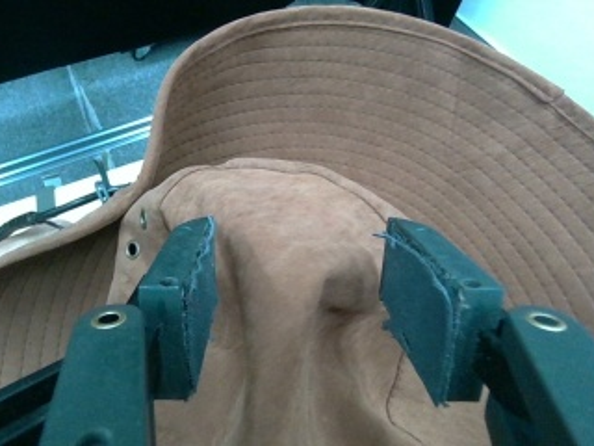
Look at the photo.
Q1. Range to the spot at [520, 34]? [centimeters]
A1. 132 cm

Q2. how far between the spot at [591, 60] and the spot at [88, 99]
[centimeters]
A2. 155 cm

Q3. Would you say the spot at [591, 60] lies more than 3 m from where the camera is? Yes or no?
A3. no

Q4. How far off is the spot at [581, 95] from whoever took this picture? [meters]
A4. 1.27 m

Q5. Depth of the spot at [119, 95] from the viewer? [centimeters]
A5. 135 cm

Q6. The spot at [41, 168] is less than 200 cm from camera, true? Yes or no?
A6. yes

